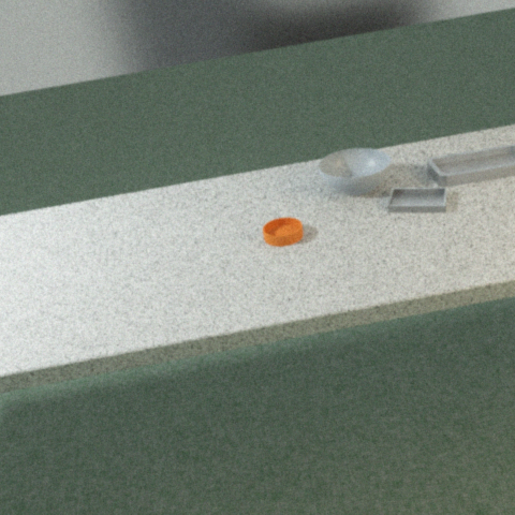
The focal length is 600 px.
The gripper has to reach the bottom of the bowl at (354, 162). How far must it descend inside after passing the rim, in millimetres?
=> around 41 millimeters
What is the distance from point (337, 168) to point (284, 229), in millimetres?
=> around 204 millimeters
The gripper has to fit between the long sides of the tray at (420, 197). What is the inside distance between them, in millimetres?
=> around 60 millimeters
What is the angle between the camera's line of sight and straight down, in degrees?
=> around 59 deg
